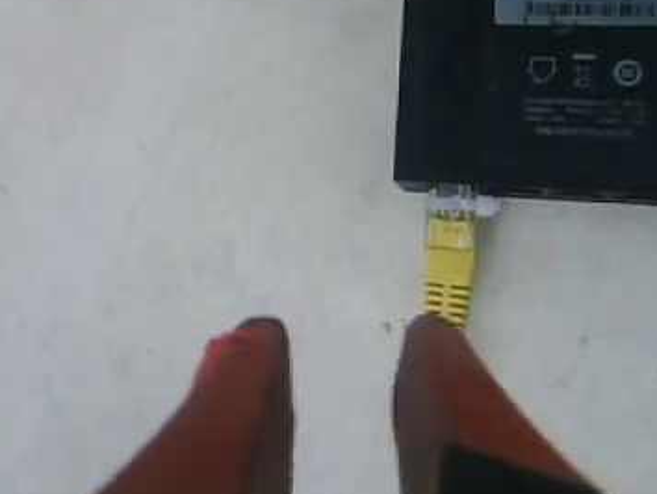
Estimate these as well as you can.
The distance between the lens and pixel (78, 485) is 234 millimetres.
Pixel (279, 190) appears at a camera distance of 229 millimetres.
The depth of pixel (381, 177) is 225 millimetres.
From the camera, pixel (71, 262) is more distant than pixel (412, 127) by 34 millimetres.
The estimated depth of pixel (162, 277) from the camera is 233 millimetres.
Going straight from pixel (370, 82) to pixel (162, 277) covers 72 millimetres.
Taking depth into account, pixel (381, 177) and pixel (279, 190) are 26 millimetres apart.
